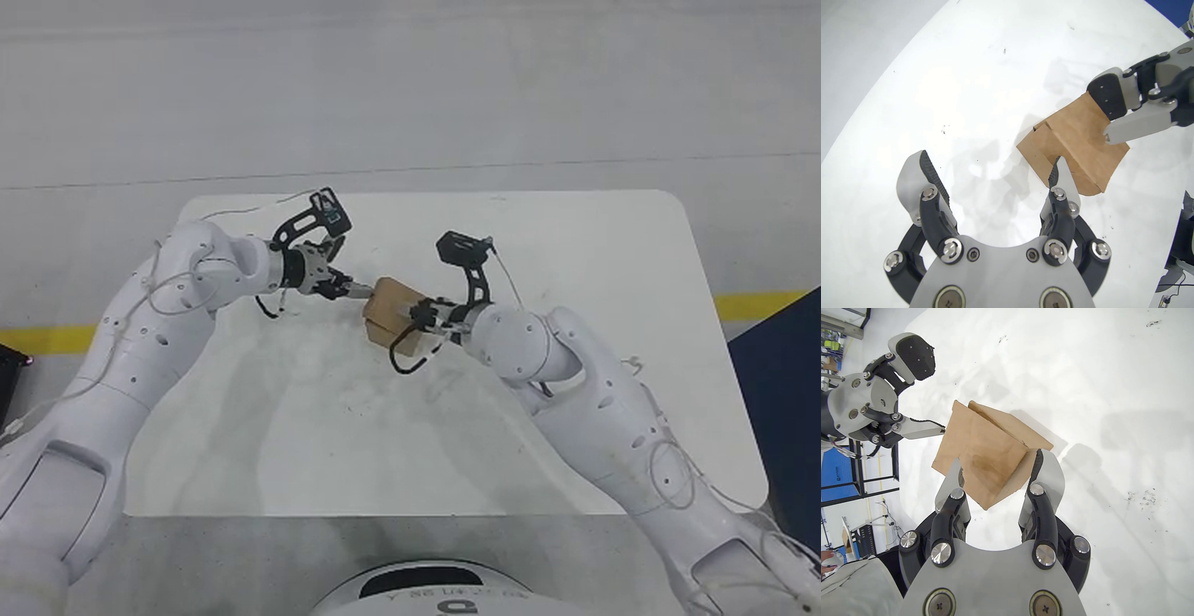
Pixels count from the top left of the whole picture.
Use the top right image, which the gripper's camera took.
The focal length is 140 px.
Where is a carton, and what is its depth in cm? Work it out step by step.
Location: (1071, 149)
Endpoints: (1050, 116), (1104, 190)
Size in the image = √((1104 − 1050)² + (190 − 116)²) = 92 px
True size ≈ 8.4 cm
Depth = focal length × true size / size in the image = 140 × 8.4 / 92 = 12.8 cm
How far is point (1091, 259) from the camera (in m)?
0.063
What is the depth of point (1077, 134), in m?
0.132
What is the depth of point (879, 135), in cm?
19.5
